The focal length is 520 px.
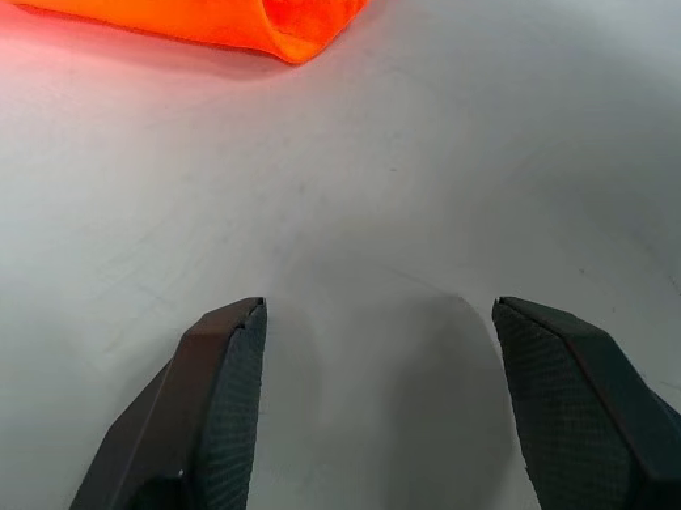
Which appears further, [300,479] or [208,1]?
[208,1]

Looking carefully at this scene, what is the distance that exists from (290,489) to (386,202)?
6.8cm

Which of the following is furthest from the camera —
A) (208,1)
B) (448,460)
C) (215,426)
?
(208,1)

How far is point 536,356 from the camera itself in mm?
84

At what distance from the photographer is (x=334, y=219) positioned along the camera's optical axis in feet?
0.400

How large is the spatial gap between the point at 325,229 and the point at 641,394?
73mm

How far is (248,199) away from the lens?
0.405ft

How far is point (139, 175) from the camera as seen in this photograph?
12.5 cm

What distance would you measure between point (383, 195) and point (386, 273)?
0.86 inches

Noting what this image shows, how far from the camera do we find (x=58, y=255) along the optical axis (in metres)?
0.111

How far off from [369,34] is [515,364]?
10.8 cm

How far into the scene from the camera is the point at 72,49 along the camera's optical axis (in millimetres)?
147

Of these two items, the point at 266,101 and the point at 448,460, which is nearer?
the point at 448,460

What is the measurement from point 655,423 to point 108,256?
10.4cm

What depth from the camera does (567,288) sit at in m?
0.112

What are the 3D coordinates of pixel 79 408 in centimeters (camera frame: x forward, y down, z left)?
(9.3, 2.8, 4.8)

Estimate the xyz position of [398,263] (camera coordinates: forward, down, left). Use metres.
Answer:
(0.116, 0.002, -0.013)

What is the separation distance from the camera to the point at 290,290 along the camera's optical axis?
4.36 inches

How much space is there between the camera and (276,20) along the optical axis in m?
0.144

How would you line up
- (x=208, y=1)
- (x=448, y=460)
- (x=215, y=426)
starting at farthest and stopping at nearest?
1. (x=208, y=1)
2. (x=448, y=460)
3. (x=215, y=426)

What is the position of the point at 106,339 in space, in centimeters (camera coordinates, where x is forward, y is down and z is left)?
(10.1, 1.7, 4.6)

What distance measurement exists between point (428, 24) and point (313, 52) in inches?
1.55

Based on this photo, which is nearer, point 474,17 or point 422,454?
point 422,454
